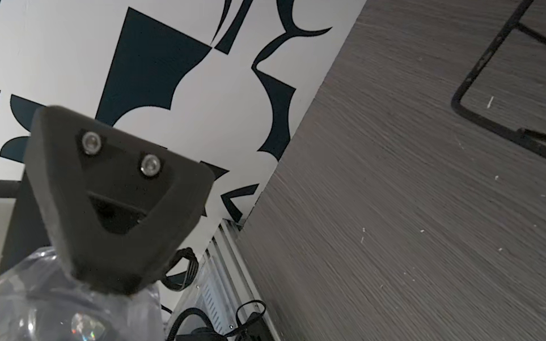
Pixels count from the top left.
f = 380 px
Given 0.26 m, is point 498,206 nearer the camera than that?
No.
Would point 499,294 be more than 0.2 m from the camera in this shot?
Yes.
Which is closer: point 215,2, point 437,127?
Point 437,127.
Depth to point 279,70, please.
About 0.623 m.
